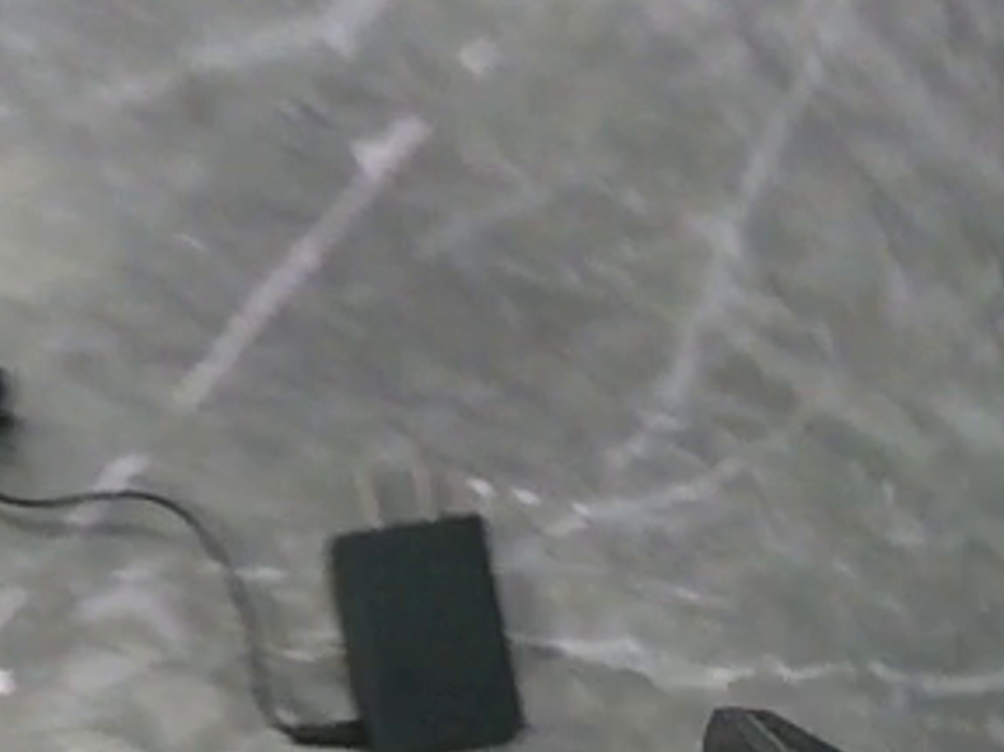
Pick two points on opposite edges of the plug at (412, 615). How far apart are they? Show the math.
Actual size ~ 3.5 cm
Edge pixels: (340, 628), (499, 600)
Size in the image = sqrt((499 - 340)**2 + (628 - 600)**2) = 161 px
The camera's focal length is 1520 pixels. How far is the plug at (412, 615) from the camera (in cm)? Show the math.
Distance = focal length * actual size / size in the image = 1520 * 3.5 / 161 = 33.0 cm
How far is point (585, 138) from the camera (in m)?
0.39
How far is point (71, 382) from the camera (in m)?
0.36
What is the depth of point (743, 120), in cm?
39.1
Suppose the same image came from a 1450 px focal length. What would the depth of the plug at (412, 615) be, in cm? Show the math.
Distance = focal length * actual size / size in the image = 1450 * 3.5 / 161 = 31.5 cm
